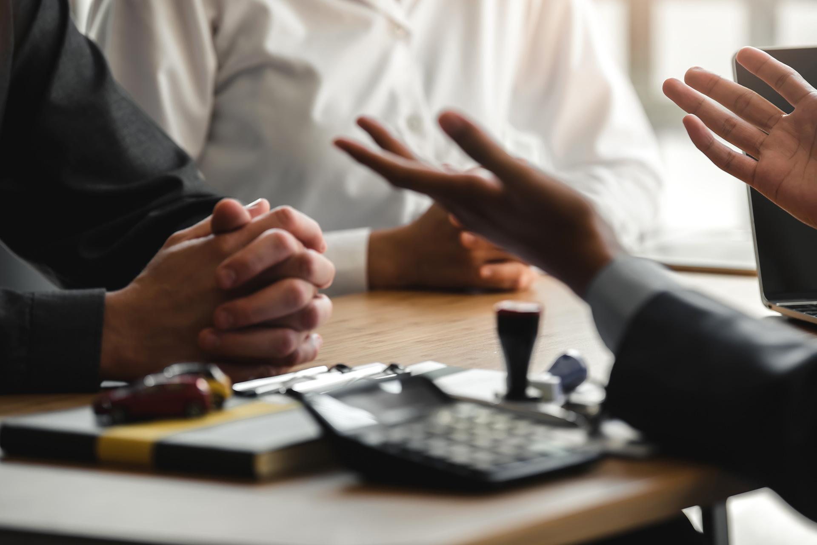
What distance separates the shirt cuff located at (625, 294) from the camera? I need it in metres. Roughly is fine. 0.76
Estimate the distance between the camera and the calculator. I need it in metres. Roughly is fine. 0.71
